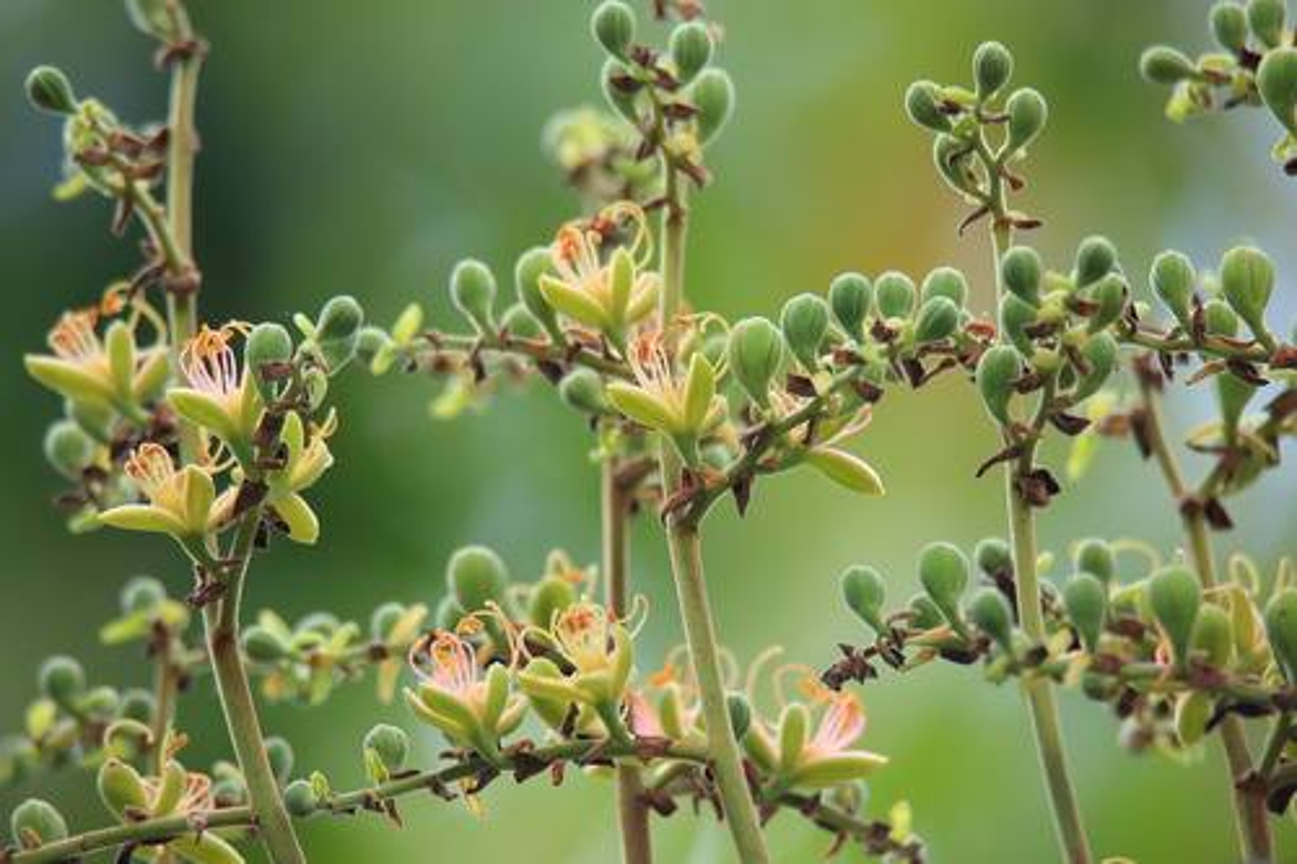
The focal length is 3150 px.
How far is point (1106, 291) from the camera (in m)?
0.39
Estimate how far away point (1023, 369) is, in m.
0.40
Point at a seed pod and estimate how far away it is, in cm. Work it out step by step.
Position in the image: (1176, 608)
Endpoints: (1171, 566), (1181, 665)
Span in pixels = sqrt((1181 - 1171)**2 + (665 - 566)**2) = 100 px
Real span ~ 1.2 cm
Distance = focal length * real span / span in pixels = 3150 * 1.2 / 100 = 37.8 cm
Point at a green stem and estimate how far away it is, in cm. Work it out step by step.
Position in the image: (621, 603)
Endpoints: (610, 457), (636, 862)
Span in pixels = sqrt((636 - 610)**2 + (862 - 457)**2) = 406 px
Real span ~ 5.7 cm
Distance = focal length * real span / span in pixels = 3150 * 5.7 / 406 = 44.2 cm
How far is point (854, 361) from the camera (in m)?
0.39
